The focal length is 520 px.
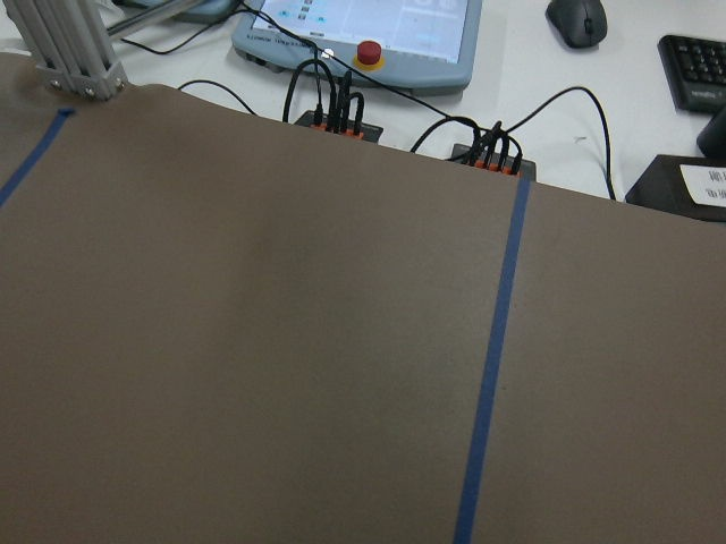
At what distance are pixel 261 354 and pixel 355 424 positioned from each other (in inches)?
3.17

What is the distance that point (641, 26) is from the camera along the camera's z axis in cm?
74.5

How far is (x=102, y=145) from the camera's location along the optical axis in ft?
1.463

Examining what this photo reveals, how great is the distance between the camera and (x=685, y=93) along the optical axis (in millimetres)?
656

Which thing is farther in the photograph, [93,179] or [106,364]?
[93,179]

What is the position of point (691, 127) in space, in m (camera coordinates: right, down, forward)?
(0.405, -0.177, 0.647)

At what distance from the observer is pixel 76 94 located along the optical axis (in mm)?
471

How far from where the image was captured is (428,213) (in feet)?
1.411

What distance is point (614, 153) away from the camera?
0.616 metres

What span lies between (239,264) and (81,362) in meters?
0.125

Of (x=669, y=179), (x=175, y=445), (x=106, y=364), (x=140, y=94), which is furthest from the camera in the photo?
(x=669, y=179)

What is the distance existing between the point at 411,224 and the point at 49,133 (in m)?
0.320

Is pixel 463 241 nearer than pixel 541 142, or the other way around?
pixel 463 241

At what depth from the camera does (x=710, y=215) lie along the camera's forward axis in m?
0.492

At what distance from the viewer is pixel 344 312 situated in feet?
1.250

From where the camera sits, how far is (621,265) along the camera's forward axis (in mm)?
416

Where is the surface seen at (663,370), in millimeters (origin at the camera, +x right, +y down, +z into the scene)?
(213, 71, 373)

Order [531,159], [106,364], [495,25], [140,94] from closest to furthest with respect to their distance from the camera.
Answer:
[106,364], [140,94], [531,159], [495,25]

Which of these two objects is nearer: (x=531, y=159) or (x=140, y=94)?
(x=140, y=94)

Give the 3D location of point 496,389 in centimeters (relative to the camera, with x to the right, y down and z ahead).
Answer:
(9.0, 8.1, 35.9)

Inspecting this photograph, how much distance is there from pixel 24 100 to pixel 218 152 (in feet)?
0.613

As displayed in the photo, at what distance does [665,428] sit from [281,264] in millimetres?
291

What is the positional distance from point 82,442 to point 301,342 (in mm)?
149
